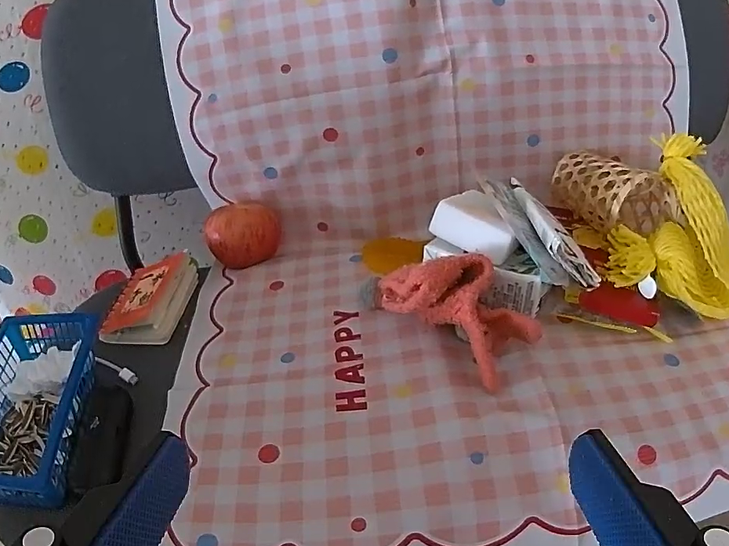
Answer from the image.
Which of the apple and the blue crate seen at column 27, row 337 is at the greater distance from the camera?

the apple

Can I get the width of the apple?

around 0.079 m

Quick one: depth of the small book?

around 0.405 m

